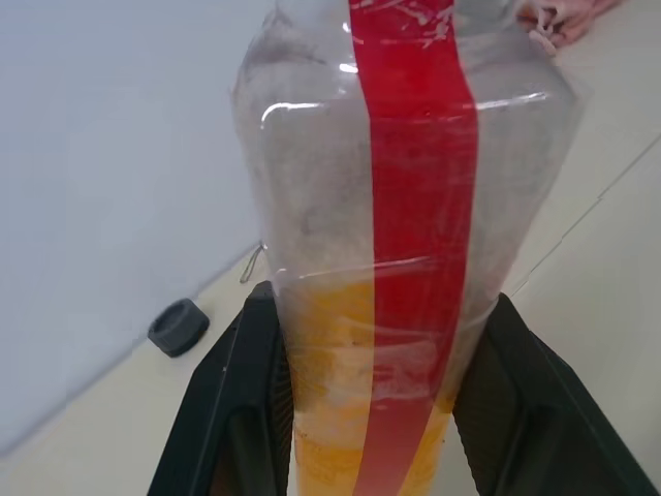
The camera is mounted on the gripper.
Prompt: How far is the bottle located at (x=398, y=206) located from the narrow red strip located at (x=419, y=258)?
Response: around 0.8cm

Prompt: Please report the distance between the lens and the bottle located at (x=398, y=206).
Response: around 5.7cm

Prompt: depth from camera for the narrow red strip located at (x=419, y=258)
Response: around 5.9cm

Prompt: Less than 13cm from the camera: is that where the surface at (x=417, y=329) is?
Response: yes

Prompt: Please tell me the depth of the surface at (x=441, y=388) as seen from the camera.
Response: around 7.1cm

Prompt: Between the surface at (x=300, y=368) and the surface at (x=476, y=466), what's the distance?
Response: around 3.5cm

Prompt: Work out how far the surface at (x=319, y=460) is from the surface at (x=560, y=31).
Response: around 71.6cm

Prompt: Find the distance between the surface at (x=560, y=31) and the camera.
Response: around 59.4cm

